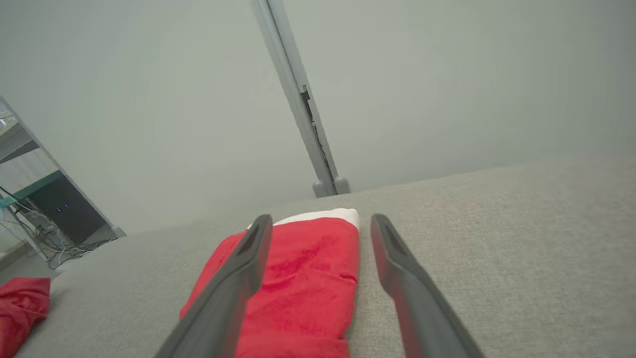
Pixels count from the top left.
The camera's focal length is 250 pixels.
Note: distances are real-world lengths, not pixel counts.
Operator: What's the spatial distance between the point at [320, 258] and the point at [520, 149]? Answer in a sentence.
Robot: The actual distance between the point at [320, 258] and the point at [520, 149] is close to 62.1cm.
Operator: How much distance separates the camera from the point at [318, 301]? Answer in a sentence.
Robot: Judging by eye, the point at [318, 301] is 18.5cm from the camera.
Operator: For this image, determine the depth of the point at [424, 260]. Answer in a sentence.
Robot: The point at [424, 260] has a depth from the camera of 22.2cm.
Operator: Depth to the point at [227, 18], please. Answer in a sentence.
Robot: The range from the camera to the point at [227, 18] is 54.6cm.
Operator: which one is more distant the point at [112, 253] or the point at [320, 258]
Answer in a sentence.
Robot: For the point at [112, 253] versus the point at [320, 258], the deeper object is the point at [112, 253].
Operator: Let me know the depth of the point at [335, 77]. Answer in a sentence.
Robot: In this image, the depth of the point at [335, 77] is roughly 57.3cm.
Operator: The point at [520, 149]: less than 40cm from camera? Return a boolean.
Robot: False
